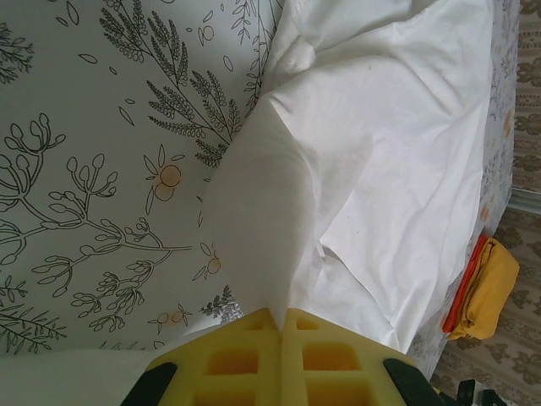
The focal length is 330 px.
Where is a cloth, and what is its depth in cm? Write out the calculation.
Pixel: (491, 283)
Edges: (469, 335), (505, 249)
Size in the image = √((505 - 469)² + (335 - 249)²) = 93 px
Actual size ≈ 19.8 cm
Distance from the camera = focal length × actual size / size in the image = 330 × 19.8 / 93 = 70.3 cm
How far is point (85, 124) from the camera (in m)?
0.124
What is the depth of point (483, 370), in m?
0.748
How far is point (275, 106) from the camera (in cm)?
17.5
